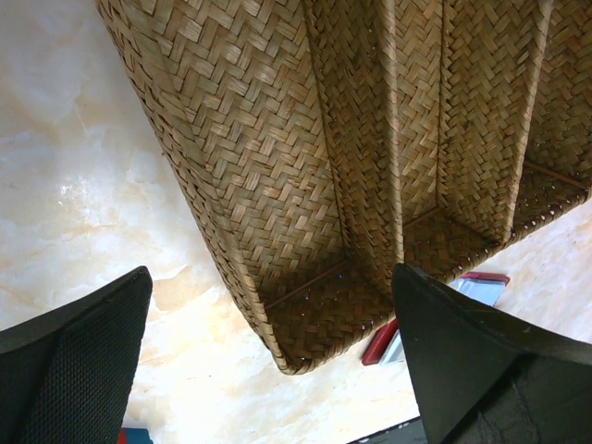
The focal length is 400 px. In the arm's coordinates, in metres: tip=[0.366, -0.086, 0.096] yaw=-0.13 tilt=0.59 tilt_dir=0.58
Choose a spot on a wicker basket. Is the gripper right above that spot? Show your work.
Wicker basket: at (386, 131)
Spot straight below the gripper: (205, 194)
Error right in the picture ≈ 0.063 m
Error up in the picture ≈ 0.041 m
Picture right, in the arm's axes = (cos(yaw), sin(yaw)) = (cos(-0.13), sin(-0.13)) = (0.992, -0.130)
Picture up, in the arm's axes = (-sin(yaw), cos(yaw)) = (0.130, 0.992)
Move = error right × picture right + error up × picture up = 0.063 × (0.992, -0.130) + 0.041 × (0.130, 0.992) = (0.068, 0.032) m
New position = tip + move = (0.366, -0.086) + (0.068, 0.032) = (0.434, -0.054) m
Distance to move = √(0.068² + 0.032²) = 0.075 m
Lined up (within 0.02 m)? 0.075 ≥ 0.02, so no
